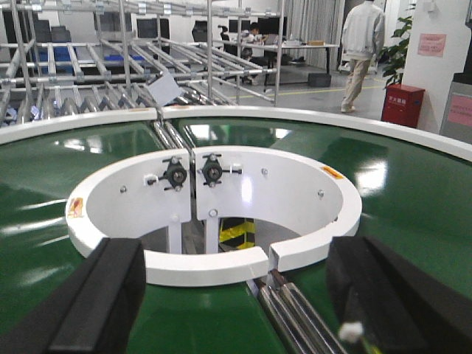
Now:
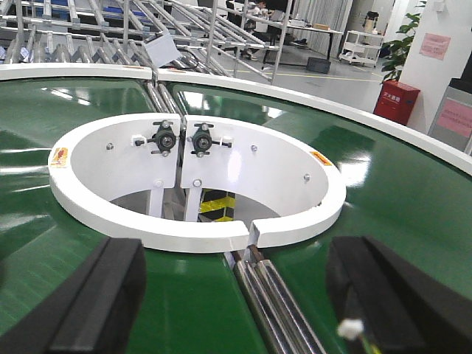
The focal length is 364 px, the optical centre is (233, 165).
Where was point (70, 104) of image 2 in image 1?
[81, 154]
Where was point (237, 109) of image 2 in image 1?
[245, 135]
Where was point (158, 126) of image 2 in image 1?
[167, 163]
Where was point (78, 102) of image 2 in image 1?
[90, 150]
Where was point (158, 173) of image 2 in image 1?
[173, 209]
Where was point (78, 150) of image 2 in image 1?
[93, 197]
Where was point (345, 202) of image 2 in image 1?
[362, 213]
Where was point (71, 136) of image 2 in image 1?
[85, 184]
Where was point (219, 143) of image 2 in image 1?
[229, 171]
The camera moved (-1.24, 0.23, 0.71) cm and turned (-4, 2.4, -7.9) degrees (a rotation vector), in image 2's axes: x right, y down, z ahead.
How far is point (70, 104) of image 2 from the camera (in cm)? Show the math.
Match in image 1: (81, 154)
Lens distortion: small
Without the rotation = (81, 154) rotated by (4, -2.4, 7.9) degrees = (67, 106)
Parallax in x = 67 - 70 = -3 px, too small to triangulate
Estimated depth: about 114.3 cm
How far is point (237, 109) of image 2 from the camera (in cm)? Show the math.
Match in image 1: (245, 135)
Lens distortion: small
Without the rotation = (245, 135) rotated by (4, -2.4, 7.9) degrees = (236, 110)
Parallax in x = 236 - 237 = -1 px, too small to triangulate
Estimated depth: about 138.0 cm
